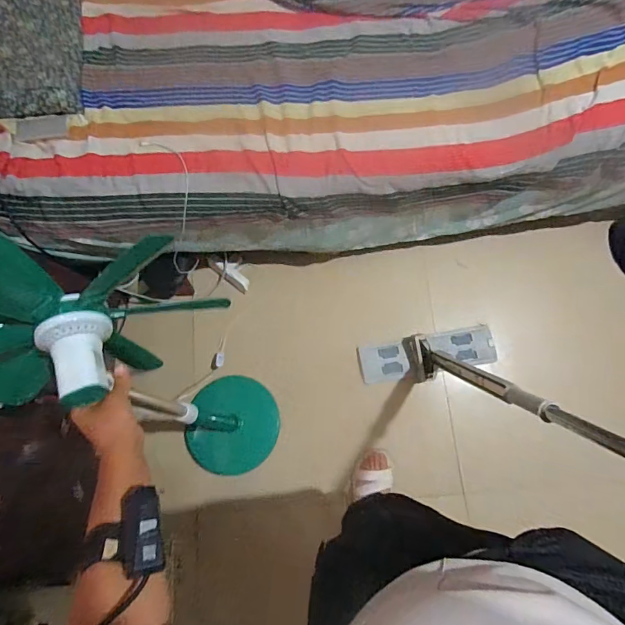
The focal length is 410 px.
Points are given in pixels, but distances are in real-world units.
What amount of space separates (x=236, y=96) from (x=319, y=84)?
222mm

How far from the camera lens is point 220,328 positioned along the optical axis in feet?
4.579

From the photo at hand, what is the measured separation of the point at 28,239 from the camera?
3.375 feet

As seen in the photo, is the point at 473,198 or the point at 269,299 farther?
the point at 269,299

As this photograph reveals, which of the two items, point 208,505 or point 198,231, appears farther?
point 208,505

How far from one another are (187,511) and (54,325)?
38.66 inches

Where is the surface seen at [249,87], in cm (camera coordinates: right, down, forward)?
(-17.0, -60.4, 105.5)

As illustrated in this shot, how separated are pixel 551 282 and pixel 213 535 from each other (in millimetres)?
1388

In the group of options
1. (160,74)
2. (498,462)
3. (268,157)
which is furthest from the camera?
(498,462)

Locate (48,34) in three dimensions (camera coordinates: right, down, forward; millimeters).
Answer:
(-737, -773, 1062)

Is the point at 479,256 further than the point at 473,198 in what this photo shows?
Yes

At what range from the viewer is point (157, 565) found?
0.382 metres

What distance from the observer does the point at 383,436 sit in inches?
52.92

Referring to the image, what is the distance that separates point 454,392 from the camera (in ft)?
4.293

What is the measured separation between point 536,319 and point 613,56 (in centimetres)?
86.8

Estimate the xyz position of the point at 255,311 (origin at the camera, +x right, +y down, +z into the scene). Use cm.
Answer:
(-20.1, -0.7, 142.8)

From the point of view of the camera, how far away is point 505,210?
1.197 m

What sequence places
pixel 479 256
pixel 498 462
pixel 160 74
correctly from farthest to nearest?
pixel 479 256 > pixel 498 462 > pixel 160 74

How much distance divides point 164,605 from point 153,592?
0.019 meters

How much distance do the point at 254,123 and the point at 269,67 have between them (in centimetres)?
18.2

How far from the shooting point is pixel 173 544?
1255 millimetres

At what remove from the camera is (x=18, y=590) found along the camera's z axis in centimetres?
91.0

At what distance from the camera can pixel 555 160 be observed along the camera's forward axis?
39.25 inches
